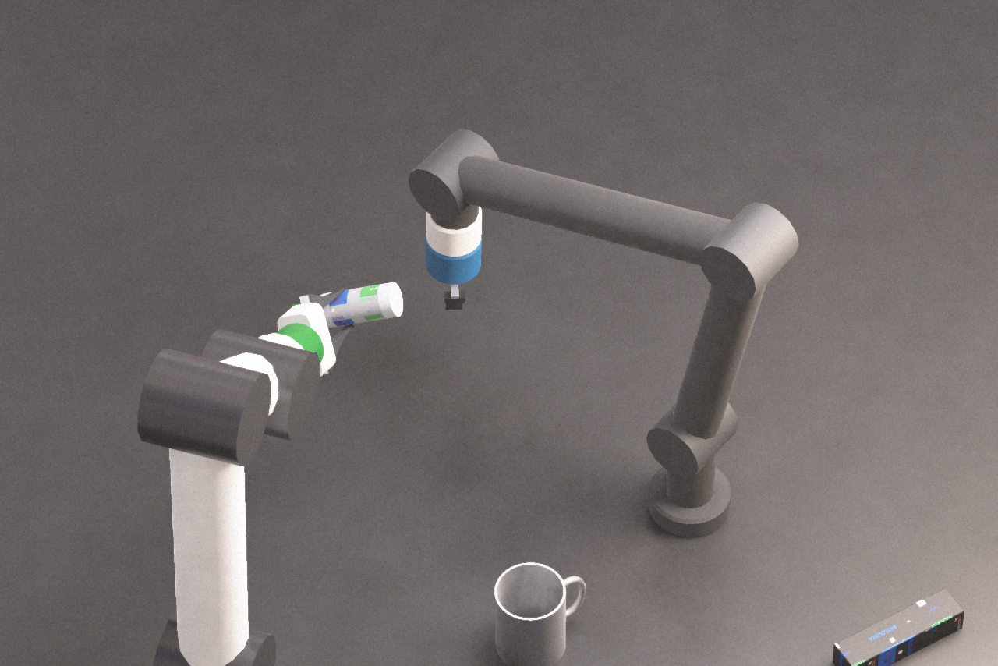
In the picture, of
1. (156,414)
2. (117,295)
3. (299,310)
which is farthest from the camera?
(117,295)

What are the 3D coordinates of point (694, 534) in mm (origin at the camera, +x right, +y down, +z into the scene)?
(252, 260, 4616)

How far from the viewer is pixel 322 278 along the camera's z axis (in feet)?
16.149

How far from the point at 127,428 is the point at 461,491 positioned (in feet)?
1.501

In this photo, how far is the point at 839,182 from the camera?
502.5 cm

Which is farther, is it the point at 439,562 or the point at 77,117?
the point at 77,117

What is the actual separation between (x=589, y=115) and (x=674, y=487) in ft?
2.422

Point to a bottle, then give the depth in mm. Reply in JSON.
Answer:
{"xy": [364, 305], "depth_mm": 4453}

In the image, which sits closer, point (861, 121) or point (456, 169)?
point (456, 169)

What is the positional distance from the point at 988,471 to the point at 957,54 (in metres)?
0.770

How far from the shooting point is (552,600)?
14.759 ft

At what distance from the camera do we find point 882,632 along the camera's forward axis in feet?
14.681

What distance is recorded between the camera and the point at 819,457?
470.7cm

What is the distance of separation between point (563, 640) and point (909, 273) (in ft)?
2.615

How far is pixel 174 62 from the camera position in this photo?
5197 millimetres

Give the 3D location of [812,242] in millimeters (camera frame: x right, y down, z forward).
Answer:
(434, -126, 4953)

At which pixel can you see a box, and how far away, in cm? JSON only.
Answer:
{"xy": [901, 632], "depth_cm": 447.4}

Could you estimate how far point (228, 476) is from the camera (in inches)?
158.67

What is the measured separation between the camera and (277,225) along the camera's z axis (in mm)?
4986
